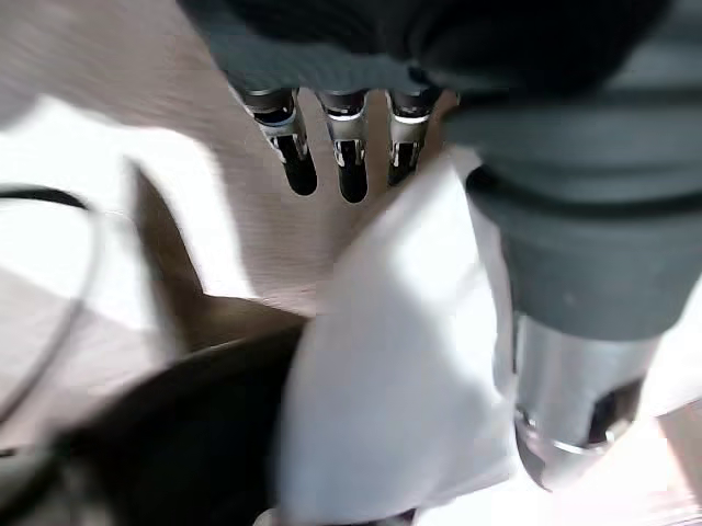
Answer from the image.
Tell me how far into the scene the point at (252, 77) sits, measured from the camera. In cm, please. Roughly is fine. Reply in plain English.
The point at (252, 77) has a depth from the camera of 9 cm.
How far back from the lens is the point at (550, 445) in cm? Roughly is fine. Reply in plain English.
Relative to the camera, the point at (550, 445) sits at a depth of 9 cm.
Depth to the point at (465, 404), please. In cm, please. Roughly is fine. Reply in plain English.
The depth of the point at (465, 404) is 11 cm.
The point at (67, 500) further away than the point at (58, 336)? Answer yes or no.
No.
